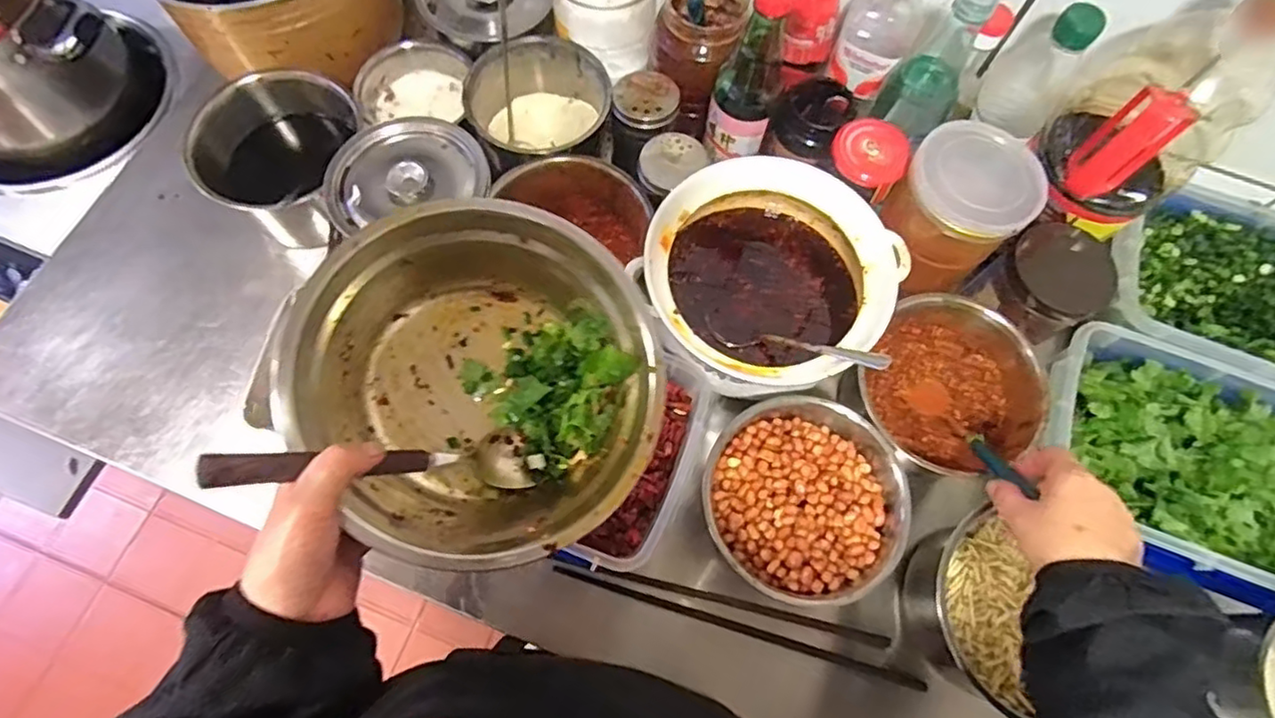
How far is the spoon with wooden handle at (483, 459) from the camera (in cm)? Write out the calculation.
Edge pixels: (196, 461), (547, 463)
Physical size ~ 20.3 cm
Size in the image = sqrt((547 - 196)**2 + (463 - 461)**2) = 351 px
Focal length ~ 640 px
Depth = focal length * physical size / size in the image = 640 * 20.3 / 351 = 37.0 cm
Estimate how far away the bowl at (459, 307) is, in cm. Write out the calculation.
Edge pixels: (271, 384), (666, 384)
Physical size ~ 24.5 cm
Size in the image = 666 - 271 = 395 px
Depth = focal length * physical size / size in the image = 640 * 24.5 / 395 = 39.7 cm
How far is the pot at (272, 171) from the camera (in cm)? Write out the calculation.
Edge pixels: (187, 130), (358, 129)
Physical size ~ 16.1 cm
Size in the image = sqrt((358 - 187)**2 + (130 - 129)**2) = 171 px
Depth = focal length * physical size / size in the image = 640 * 16.1 / 171 = 60.3 cm
